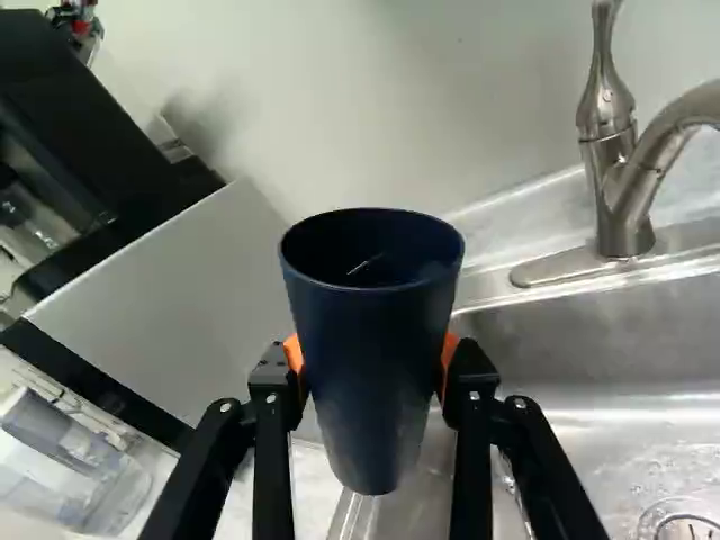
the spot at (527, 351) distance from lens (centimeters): 40.2
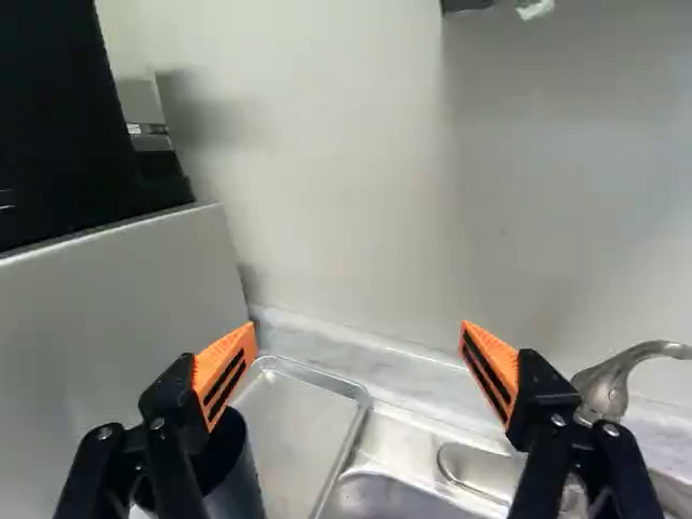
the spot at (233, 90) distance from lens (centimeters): 37.7
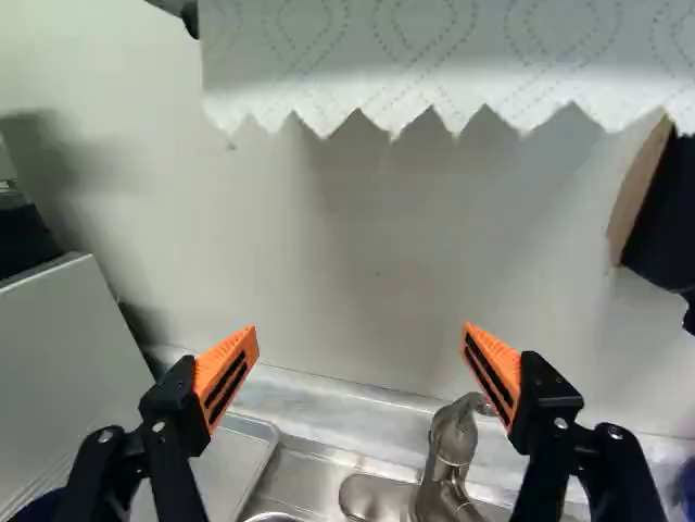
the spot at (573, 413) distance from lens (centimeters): 10.3
